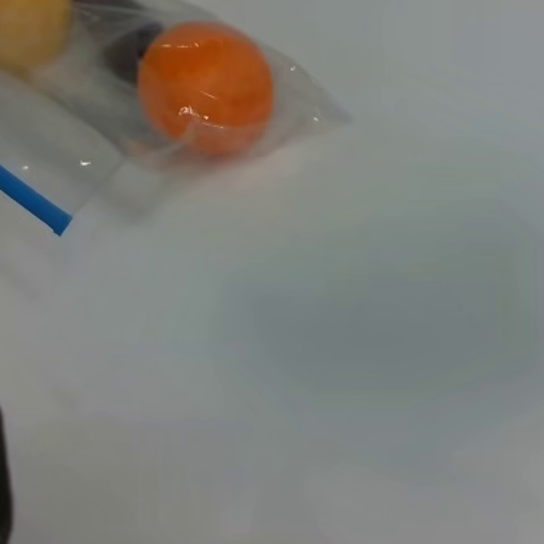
1. Scanning this image right to left, as in Arabic, would you reach the bag at (100, 66) before or after the centre?
after
2. If this photo were printed on thin paper and viewed from the back against a light, which side would the bag at (100, 66) be on, right or left?
right
